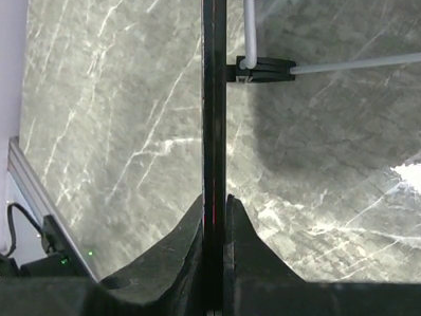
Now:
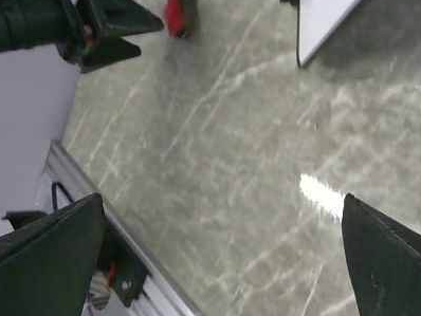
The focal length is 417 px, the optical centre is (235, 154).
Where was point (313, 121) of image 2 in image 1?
hidden
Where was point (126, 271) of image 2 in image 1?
hidden
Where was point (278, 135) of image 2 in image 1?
hidden
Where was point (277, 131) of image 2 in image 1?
hidden
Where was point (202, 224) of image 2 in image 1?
hidden
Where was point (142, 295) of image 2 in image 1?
out of view
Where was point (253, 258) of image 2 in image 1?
out of view
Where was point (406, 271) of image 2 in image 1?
on the gripper
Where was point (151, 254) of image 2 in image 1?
hidden
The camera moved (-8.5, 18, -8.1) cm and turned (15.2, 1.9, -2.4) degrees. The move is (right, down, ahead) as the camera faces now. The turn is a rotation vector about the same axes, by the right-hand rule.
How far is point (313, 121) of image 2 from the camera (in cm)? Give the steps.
Same point in image 1: hidden, so can't triangulate
Estimated depth: about 40.0 cm
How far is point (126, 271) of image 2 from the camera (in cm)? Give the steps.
Same point in image 1: hidden, so can't triangulate
Estimated depth: about 58.5 cm
